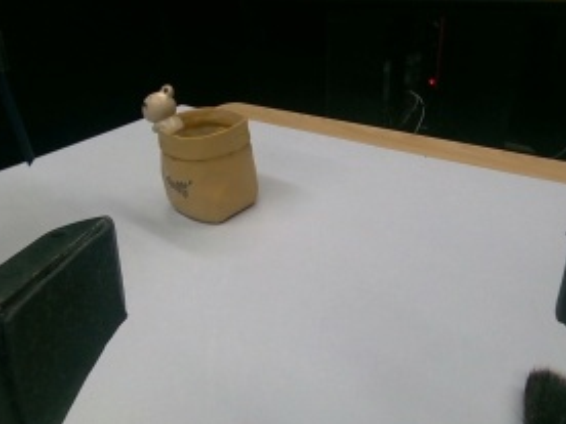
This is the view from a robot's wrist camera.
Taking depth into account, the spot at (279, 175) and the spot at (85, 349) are 37.4 centimeters apart.
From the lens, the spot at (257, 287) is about 29.7 centimeters away.
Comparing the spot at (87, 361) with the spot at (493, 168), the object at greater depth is the spot at (493, 168).
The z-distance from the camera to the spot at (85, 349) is 7.8 centimeters.
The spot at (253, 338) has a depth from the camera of 25.6 centimeters.
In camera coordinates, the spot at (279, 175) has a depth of 44.5 centimeters.
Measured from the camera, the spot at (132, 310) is 28.9 centimeters away.
